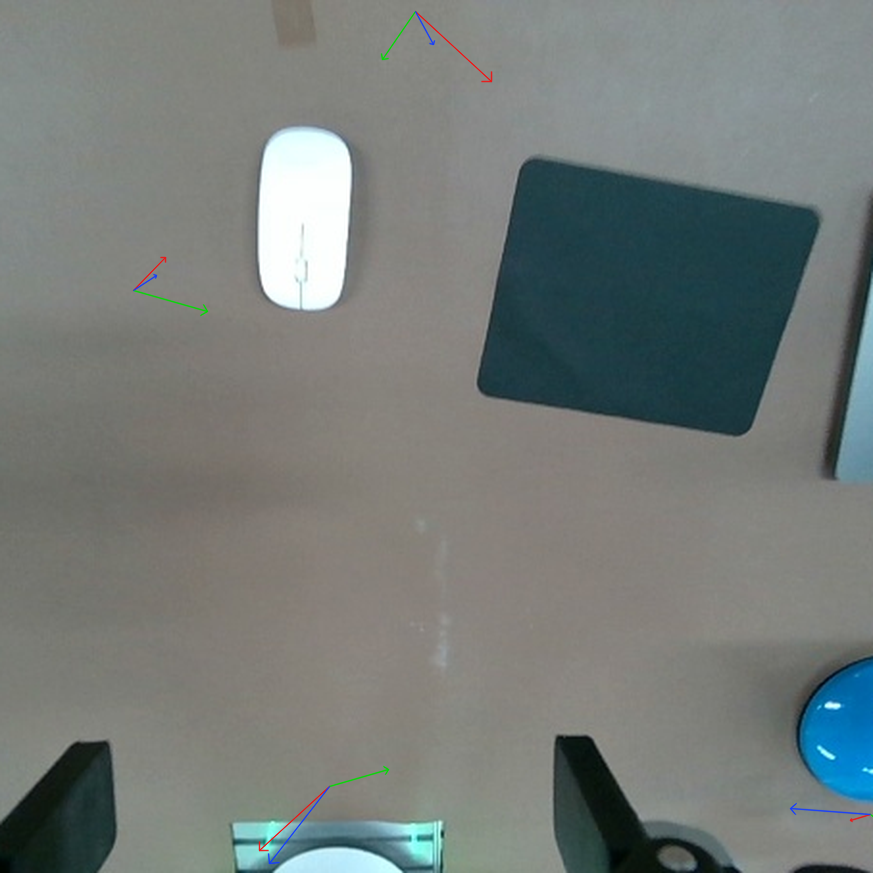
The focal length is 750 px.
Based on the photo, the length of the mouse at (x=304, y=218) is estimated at 0.114 m.
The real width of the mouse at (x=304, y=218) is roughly 0.058 m.
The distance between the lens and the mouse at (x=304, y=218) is 0.481 m.
